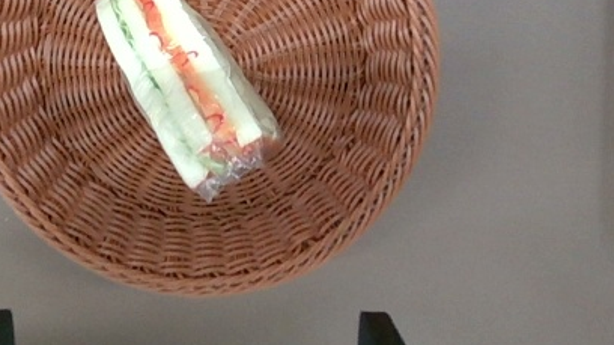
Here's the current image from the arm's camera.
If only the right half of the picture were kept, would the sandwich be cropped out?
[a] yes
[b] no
a
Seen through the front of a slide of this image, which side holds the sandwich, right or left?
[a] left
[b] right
a
